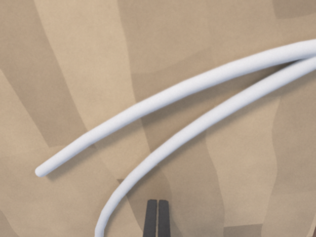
Taking depth into account, the point at (141, 19) and the point at (253, 20) are 4 cm apart.
From the lens, the point at (295, 67) is about 7 cm away.
The point at (278, 113) has a depth from the camera of 9 cm.
